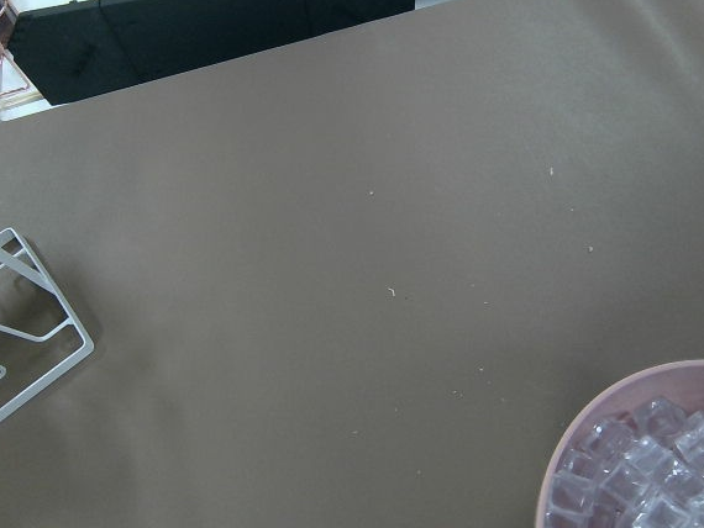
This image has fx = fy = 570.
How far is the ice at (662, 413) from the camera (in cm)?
35.8
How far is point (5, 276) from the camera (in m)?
0.464
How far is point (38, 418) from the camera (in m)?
0.417
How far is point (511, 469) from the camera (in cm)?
38.0
